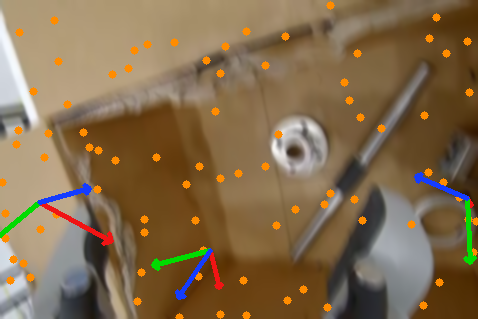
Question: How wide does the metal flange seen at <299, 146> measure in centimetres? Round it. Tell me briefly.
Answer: Probably around 6 centimeters.

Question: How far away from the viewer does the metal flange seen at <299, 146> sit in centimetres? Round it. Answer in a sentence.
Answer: The depth is 29 centimeters.

